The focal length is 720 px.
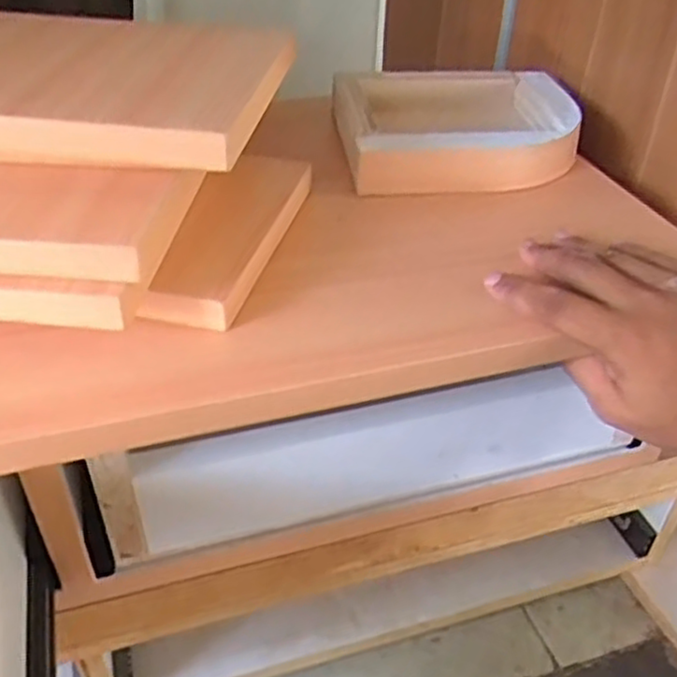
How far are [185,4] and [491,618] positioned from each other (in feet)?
3.12

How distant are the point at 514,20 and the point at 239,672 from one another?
0.60m

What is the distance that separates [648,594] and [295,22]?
874 millimetres

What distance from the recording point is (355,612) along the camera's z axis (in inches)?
24.55

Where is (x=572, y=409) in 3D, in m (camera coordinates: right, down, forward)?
(0.142, 0.043, 0.437)

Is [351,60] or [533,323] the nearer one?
[533,323]

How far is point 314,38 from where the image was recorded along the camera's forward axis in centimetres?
105.9

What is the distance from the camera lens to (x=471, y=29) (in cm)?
72.1

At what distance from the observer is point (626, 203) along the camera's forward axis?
0.46m

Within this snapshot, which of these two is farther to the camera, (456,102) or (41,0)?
(41,0)

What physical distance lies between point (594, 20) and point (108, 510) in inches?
17.64

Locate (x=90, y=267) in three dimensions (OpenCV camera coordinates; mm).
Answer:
(-111, -31, 321)

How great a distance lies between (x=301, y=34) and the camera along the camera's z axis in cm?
106.6

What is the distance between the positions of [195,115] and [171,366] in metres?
0.14

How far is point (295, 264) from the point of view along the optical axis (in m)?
0.40

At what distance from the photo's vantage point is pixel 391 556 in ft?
1.68

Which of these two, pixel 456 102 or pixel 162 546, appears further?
pixel 456 102

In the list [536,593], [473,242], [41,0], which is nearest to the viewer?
[473,242]

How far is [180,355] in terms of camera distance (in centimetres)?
33.7

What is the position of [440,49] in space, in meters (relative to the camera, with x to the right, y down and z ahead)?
(0.114, -0.322, 0.801)

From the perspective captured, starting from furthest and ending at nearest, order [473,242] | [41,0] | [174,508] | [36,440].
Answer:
1. [41,0]
2. [473,242]
3. [174,508]
4. [36,440]

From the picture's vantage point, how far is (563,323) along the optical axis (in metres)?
0.36

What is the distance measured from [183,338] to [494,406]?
18.5cm
